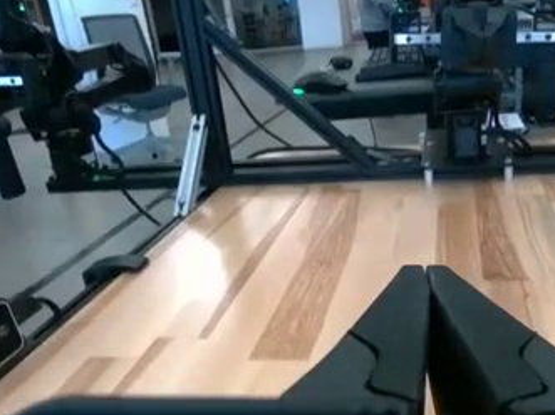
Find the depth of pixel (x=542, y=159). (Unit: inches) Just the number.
27.4
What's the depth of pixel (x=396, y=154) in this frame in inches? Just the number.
31.0
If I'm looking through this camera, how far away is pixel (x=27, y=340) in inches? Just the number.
19.2
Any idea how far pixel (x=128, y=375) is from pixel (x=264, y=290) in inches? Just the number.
5.4
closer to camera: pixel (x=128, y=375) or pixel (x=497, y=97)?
pixel (x=128, y=375)
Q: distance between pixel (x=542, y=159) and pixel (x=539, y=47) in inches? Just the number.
8.0
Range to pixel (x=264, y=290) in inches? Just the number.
20.1
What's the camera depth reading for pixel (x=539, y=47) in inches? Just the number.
21.3
